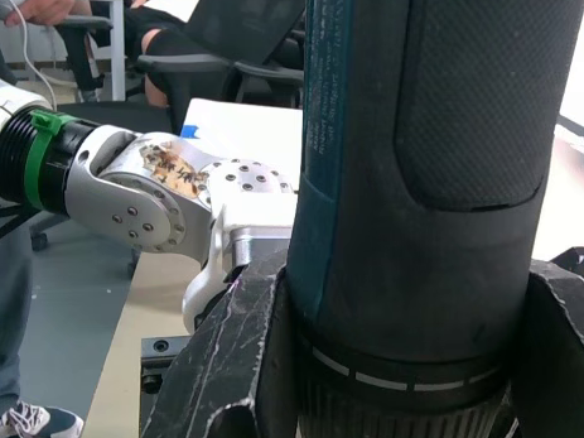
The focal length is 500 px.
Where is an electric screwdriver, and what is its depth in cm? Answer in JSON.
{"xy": [445, 11], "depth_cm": 5.6}
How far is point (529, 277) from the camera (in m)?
0.081
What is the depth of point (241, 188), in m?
0.250
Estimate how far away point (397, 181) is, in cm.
6.2
